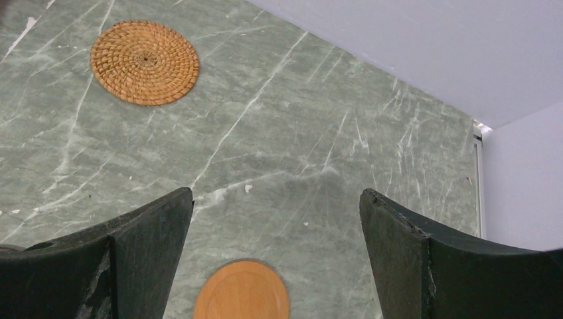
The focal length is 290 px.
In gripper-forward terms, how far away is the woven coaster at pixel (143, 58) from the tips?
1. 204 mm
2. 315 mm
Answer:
1.
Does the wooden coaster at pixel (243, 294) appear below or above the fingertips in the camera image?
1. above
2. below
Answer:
2.
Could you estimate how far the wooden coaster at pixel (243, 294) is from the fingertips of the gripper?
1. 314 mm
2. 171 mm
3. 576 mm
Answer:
2.
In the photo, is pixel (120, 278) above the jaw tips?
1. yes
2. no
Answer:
2.
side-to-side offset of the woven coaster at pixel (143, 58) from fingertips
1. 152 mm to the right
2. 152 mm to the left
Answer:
2.
